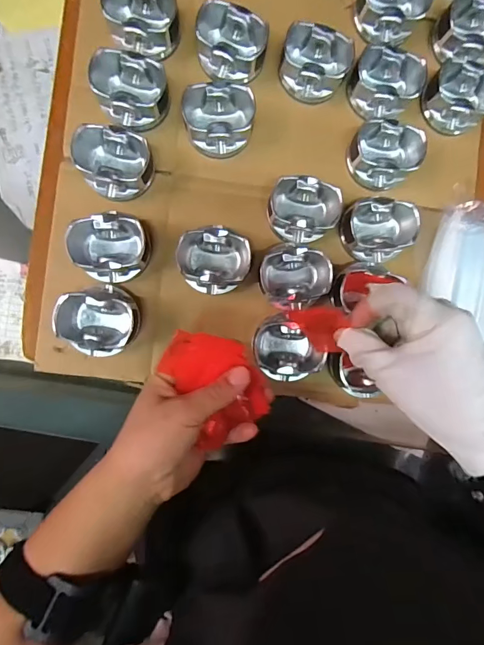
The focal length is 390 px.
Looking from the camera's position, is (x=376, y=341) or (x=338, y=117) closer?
(x=376, y=341)

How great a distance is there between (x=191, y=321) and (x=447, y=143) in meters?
0.350

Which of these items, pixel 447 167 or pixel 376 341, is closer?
pixel 376 341

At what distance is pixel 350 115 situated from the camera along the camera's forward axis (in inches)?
16.56

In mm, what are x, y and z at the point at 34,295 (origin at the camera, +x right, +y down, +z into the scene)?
(-213, -28, 408)

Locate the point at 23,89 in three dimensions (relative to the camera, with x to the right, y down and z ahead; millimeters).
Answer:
(-229, -245, 411)

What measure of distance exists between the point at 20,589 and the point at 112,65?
43.2 centimetres

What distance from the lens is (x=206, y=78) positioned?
418 millimetres

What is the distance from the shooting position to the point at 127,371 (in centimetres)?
41.2

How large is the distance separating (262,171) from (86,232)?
19.5cm

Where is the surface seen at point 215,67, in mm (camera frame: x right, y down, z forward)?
(-27, -262, 396)

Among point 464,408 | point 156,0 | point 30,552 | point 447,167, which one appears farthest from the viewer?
point 447,167

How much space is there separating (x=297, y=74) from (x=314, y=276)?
0.684 ft

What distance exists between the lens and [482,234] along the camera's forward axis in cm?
42.8

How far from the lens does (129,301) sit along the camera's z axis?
1.277 feet

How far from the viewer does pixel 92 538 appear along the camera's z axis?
0.262 m

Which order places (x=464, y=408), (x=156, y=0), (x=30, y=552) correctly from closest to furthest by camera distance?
(x=464, y=408) < (x=30, y=552) < (x=156, y=0)

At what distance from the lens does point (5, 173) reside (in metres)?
0.413

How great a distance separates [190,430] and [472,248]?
36.0 centimetres

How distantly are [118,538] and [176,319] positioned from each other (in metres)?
0.211

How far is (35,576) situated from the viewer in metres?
0.256

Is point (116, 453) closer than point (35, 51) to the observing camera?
Yes

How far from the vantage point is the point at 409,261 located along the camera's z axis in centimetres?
42.7
